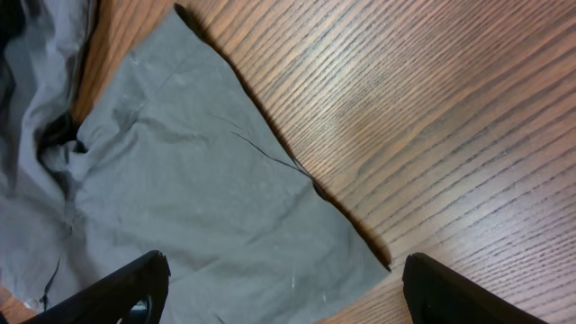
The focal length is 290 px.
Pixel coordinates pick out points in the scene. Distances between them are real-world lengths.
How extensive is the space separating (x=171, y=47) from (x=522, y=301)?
1.126 feet

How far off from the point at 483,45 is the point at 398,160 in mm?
89

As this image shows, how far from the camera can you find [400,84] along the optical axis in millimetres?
200

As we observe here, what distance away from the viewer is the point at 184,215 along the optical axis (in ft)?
0.982

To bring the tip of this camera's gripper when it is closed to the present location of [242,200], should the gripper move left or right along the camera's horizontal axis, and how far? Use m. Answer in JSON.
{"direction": "left", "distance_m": 0.039}

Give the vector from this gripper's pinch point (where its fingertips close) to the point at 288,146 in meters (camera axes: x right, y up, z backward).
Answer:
(0.003, 0.047, -0.146)

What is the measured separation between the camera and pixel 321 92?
219 mm

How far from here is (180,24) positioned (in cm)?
24.0

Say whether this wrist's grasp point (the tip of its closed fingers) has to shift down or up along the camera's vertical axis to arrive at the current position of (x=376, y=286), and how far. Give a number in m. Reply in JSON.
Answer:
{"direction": "down", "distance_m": 0.075}

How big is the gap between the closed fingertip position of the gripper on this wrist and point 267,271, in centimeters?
20.2

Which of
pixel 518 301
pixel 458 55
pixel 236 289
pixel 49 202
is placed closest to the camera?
pixel 458 55

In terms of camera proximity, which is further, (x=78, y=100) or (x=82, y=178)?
(x=82, y=178)

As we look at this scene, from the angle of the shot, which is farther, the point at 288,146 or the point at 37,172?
the point at 37,172

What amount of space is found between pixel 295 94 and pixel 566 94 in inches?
6.66

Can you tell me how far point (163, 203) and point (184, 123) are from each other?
0.310 ft

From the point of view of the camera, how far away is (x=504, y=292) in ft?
0.717

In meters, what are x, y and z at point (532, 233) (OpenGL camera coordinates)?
(0.172, -0.051, -0.201)

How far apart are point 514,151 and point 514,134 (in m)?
0.012

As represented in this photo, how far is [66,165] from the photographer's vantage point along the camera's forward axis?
0.339 metres

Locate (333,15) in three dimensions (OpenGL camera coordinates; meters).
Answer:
(0.033, 0.101, -0.201)

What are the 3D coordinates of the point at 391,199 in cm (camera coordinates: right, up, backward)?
(8.2, -3.0, -22.6)

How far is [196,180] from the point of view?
28.2 centimetres

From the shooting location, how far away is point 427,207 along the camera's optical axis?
0.219 meters

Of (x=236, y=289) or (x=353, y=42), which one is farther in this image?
(x=236, y=289)

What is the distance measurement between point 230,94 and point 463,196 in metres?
0.195

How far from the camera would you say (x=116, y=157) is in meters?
0.309

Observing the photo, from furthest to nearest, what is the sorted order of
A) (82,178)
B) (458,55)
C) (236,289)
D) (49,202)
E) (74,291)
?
(74,291) > (49,202) > (82,178) > (236,289) > (458,55)
